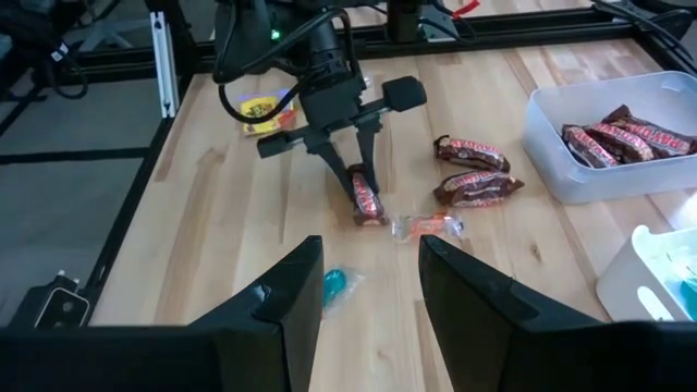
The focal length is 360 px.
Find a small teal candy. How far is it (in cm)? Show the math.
Position in the image: (334, 277)
Opposite edges: (334, 299), (335, 270)
Apparent span = √((335 - 334)² + (299 - 270)²) = 29 px
Actual span ≈ 2.8 cm
Depth = focal length × actual span / apparent span = 360 × 2.8 / 29 = 34.8 cm
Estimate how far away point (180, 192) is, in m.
0.442
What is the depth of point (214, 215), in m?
0.416
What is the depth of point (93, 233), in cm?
149.0
